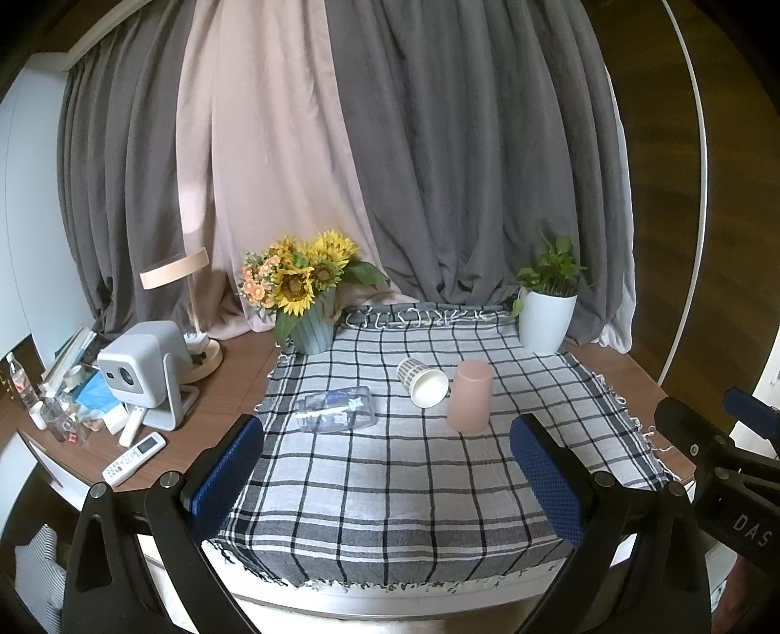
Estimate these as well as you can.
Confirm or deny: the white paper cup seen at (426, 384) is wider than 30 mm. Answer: Yes
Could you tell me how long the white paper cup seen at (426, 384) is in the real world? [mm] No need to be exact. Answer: 100
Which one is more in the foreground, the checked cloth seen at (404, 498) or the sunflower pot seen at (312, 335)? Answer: checked cloth
